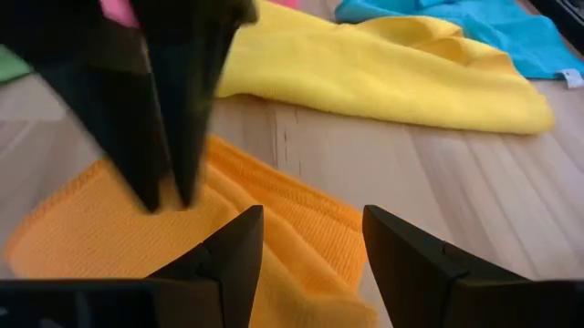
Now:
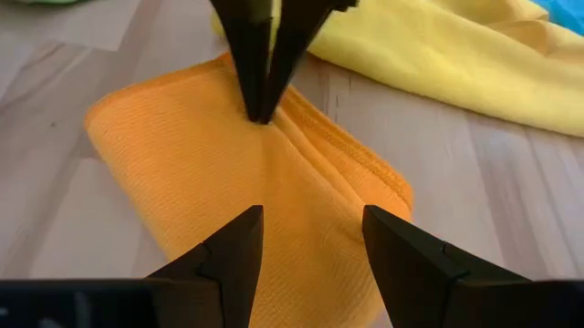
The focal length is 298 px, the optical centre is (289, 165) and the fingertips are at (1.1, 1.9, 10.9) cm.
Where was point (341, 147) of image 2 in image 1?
[288, 195]
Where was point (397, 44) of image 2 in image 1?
[334, 74]
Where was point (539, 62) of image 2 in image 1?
[461, 73]
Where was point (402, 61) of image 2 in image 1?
[341, 89]
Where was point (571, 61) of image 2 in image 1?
[488, 68]
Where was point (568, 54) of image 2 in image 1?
[484, 63]
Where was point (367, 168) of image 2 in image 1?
[318, 210]
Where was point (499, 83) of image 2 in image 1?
[431, 95]
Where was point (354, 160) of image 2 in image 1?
[304, 206]
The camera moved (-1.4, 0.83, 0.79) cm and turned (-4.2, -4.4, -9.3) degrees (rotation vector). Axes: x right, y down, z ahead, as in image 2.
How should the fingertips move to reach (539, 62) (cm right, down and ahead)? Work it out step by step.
Same point in image 1: (461, 73)
Lens distortion: small
Corrected for the turn = (461, 73) rotated by (4.2, 4.4, 9.3) degrees = (513, 77)
Disparity in x = 513 − 539 = -26 px
Pixels from centre = 513 − 289 = 224 px
Depth = (focal length × move right − pixels from centre × move ahead) / disparity = (298 × (-1.4) − 224 × 0.79) / (-26) = (-417.2 − 176.96) / (-26) = -594.16 / (-26) = 22.9 cm
Right of the camera ≈ 19.6 cm
Down from the camera ≈ -8.0 cm
From the fingertips = (right, down, depth) − fingertips = (19.6, -8.0, 22.9) − (1.1, 1.9, 10.9) = (18.5, -9.9, 12.0) cm
Would the fingertips close on that exact spot? no
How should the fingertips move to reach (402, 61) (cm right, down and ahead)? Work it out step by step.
Same point in image 1: (341, 89)
Lens distortion: small
Corrected for the turn = (341, 89) rotated by (4.2, 4.4, 9.3) degrees = (380, 75)
Disparity in x = 380 − 402 = -22 px
Pixels from centre = 380 − 289 = 91 px
Depth = (focal length × move right − pixels from centre × move ahead) / disparity = (298 × (-1.4) − 91 × 0.79) / (-22) = (-417.2 − 71.89) / (-22) = -489.09 / (-22) = 22.2 cm
Right of the camera ≈ 8.5 cm
Down from the camera ≈ -7.9 cm
From the fingertips = (right, down, depth) − fingertips = (8.5, -7.9, 22.2) − (1.1, 1.9, 10.9) = (7.4, -9.8, 11.3) cm
Would the fingertips close on that exact spot? no
